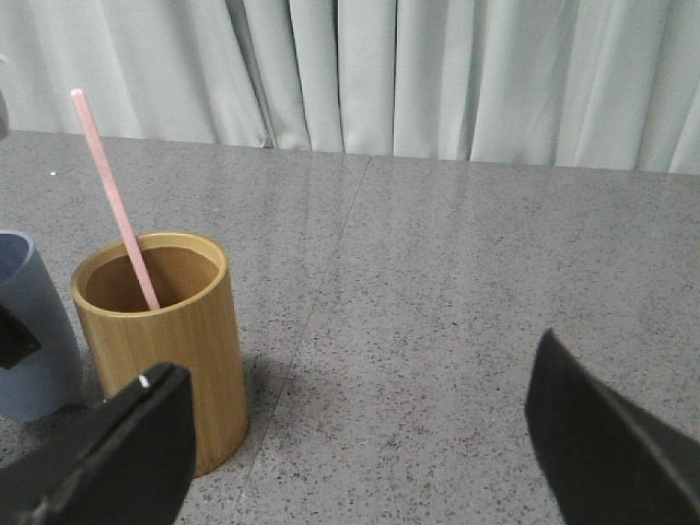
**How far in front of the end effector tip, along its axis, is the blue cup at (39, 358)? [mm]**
179 millimeters.

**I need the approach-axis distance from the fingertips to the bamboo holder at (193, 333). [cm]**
14.9 centimeters.

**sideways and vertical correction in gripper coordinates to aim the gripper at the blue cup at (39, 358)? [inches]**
Left 7.3 inches / down 4.0 inches.

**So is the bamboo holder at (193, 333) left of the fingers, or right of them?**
Left.

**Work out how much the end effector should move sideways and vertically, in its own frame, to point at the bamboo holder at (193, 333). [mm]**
Left 84 millimeters / down 68 millimeters.

